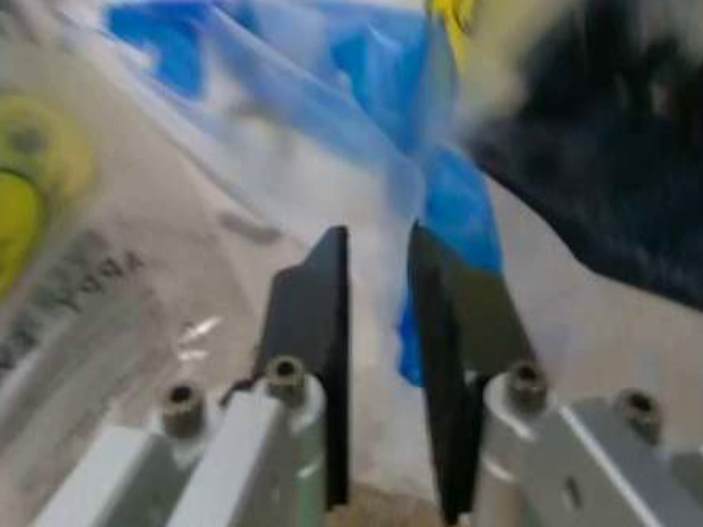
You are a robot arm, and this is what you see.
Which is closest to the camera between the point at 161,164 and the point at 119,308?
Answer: the point at 161,164
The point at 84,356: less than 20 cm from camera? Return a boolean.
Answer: false
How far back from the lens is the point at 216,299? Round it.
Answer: 35 cm
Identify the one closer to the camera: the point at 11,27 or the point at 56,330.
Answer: the point at 11,27
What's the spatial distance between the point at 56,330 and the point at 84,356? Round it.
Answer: 2 cm
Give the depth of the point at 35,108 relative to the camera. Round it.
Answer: 25 cm
